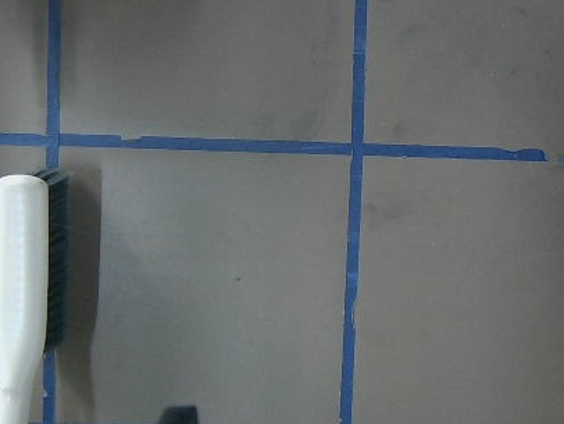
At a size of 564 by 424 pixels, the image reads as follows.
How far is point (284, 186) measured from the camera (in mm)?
519

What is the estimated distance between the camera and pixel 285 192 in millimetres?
519

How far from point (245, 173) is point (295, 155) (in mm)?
43

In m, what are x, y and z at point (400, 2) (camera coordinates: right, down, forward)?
(0.093, -0.166, 0.493)

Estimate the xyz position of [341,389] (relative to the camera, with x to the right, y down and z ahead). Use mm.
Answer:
(49, 146, 534)

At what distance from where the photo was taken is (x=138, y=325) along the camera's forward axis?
21.38 inches

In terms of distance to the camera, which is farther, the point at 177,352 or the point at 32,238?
the point at 177,352

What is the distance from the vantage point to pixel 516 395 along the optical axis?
1.710ft

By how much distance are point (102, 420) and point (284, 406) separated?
0.150 meters

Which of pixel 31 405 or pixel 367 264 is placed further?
pixel 31 405

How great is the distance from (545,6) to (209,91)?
276 mm

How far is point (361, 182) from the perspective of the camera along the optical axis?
0.513 metres

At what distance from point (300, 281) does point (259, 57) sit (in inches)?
7.20

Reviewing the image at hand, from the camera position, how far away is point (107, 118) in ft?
1.725

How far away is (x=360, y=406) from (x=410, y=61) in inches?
11.18

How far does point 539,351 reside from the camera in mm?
515

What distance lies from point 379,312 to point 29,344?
0.868ft

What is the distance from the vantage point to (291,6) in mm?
501

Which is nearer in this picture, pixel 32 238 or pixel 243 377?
pixel 32 238

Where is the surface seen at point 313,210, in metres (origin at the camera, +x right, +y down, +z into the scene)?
(0.025, -0.001, 0.519)

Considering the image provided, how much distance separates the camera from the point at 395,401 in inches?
20.90
